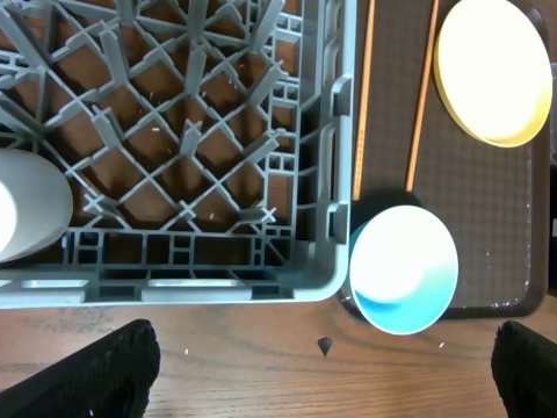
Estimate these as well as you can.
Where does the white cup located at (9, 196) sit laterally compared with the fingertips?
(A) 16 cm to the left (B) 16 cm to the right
(A)
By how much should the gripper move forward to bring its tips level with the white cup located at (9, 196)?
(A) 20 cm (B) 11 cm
(B)
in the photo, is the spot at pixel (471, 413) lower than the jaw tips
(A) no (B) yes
(B)
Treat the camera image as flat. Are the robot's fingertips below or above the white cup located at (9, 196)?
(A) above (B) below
(B)
